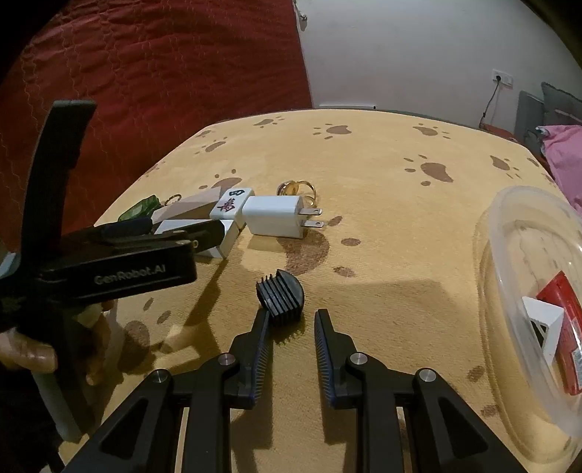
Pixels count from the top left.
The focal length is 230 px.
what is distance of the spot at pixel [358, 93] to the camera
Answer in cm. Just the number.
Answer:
131.2
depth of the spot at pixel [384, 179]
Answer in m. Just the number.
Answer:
0.213
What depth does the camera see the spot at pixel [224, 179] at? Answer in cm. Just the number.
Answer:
27.3
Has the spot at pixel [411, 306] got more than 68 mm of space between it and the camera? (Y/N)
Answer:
Y.
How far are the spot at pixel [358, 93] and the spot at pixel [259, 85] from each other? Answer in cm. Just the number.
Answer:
86.1
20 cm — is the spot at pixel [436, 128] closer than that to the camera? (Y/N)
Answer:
N.
